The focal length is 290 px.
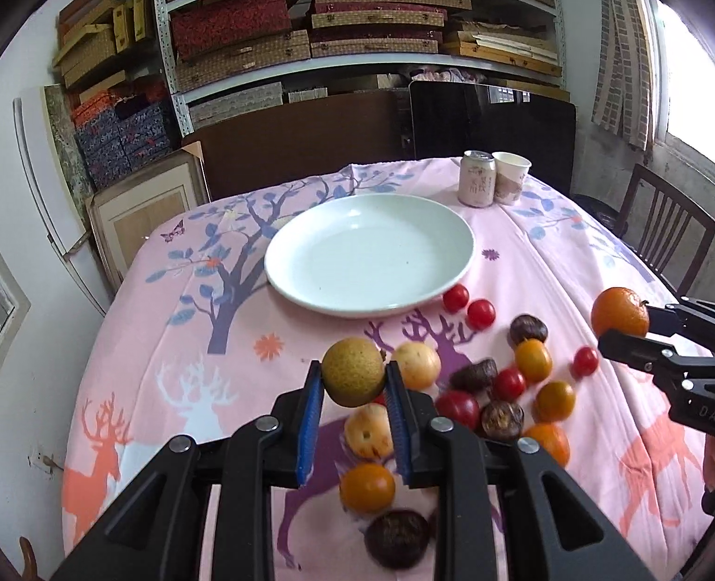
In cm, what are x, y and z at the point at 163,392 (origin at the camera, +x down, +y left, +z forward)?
(10.5, 20.1, 23.5)

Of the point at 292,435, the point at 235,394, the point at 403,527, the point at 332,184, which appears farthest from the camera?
the point at 332,184

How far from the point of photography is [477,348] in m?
0.25

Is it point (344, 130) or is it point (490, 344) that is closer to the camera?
point (490, 344)

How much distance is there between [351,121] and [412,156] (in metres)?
0.29

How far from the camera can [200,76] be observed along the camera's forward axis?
74.7 centimetres

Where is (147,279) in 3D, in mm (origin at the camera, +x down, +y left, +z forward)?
(-21, 345, 381)

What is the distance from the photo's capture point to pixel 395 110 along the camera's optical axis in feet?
3.30

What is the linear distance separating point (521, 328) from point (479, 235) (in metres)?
0.19

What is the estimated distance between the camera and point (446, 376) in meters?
0.24

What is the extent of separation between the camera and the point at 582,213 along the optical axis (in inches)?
15.78

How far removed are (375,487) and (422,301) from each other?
0.16m

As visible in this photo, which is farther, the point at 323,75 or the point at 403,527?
the point at 323,75

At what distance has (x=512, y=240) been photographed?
377 mm

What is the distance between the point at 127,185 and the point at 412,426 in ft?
4.48

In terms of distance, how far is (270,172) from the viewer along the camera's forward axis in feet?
3.49

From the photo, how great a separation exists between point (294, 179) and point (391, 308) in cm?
101.5

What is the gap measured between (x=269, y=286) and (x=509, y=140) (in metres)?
1.26

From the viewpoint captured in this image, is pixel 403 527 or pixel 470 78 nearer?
pixel 403 527

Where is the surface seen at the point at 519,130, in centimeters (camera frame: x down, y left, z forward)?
(-73.8, -74.3, 101.8)

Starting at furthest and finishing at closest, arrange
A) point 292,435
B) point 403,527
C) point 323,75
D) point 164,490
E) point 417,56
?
point 323,75
point 417,56
point 403,527
point 292,435
point 164,490

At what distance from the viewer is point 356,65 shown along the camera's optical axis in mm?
945

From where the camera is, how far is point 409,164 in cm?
60.7
